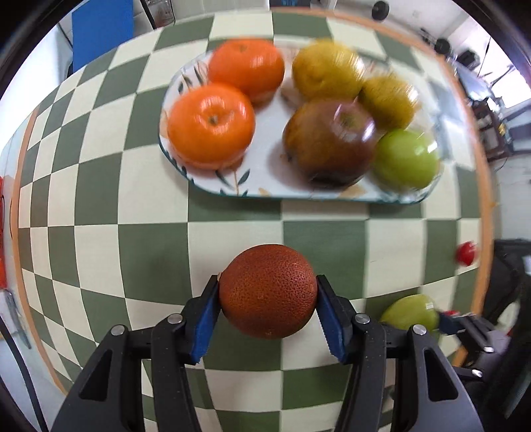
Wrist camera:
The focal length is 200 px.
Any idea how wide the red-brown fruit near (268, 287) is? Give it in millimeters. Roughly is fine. 52
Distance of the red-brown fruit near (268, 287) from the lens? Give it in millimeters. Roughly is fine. 94
